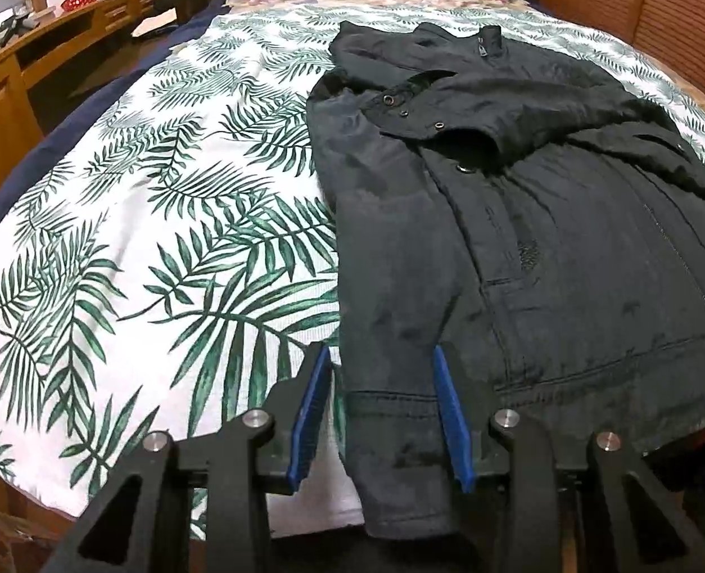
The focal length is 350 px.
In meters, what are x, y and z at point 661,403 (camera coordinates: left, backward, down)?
(-0.144, -0.107, 0.060)

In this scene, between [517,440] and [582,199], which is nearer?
[517,440]

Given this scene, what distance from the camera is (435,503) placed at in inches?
3.78

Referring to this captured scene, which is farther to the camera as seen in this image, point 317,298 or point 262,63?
point 262,63

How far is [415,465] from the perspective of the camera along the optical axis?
104 mm

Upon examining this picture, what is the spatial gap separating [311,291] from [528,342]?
9.5cm

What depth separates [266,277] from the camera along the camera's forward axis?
0.159m

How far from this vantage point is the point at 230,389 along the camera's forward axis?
0.420ft

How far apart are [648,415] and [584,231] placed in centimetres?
11.1

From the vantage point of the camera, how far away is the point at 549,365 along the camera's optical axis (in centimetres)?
12.0

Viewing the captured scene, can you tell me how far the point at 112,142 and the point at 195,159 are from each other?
18.2cm

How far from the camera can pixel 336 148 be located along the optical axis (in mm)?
238

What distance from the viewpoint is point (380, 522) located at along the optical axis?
9.7 cm

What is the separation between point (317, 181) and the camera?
0.236 metres

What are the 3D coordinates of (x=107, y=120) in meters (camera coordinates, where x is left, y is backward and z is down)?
(0.372, -0.371, -0.234)

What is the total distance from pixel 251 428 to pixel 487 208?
0.162m

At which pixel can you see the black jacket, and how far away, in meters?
(528, 228), 0.168 meters

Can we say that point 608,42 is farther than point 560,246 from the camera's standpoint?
Yes

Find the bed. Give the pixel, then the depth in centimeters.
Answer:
[135,228], 20.2 centimeters
